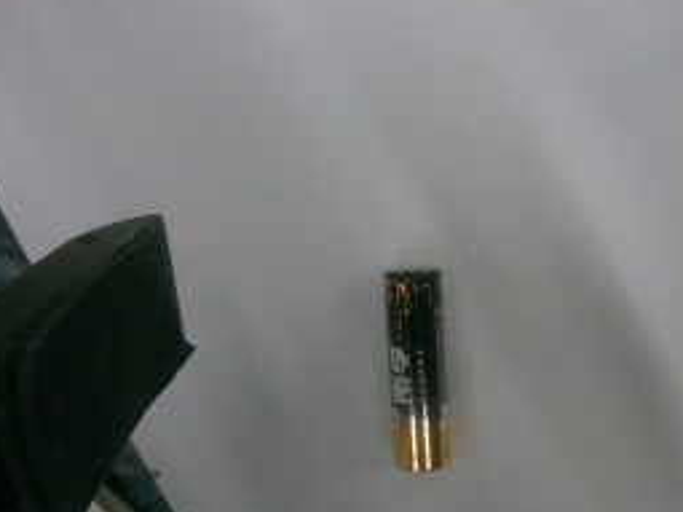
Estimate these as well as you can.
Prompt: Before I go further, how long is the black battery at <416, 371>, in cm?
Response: 4.8

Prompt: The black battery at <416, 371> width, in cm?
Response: 1.3

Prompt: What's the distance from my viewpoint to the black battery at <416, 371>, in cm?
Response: 13.9

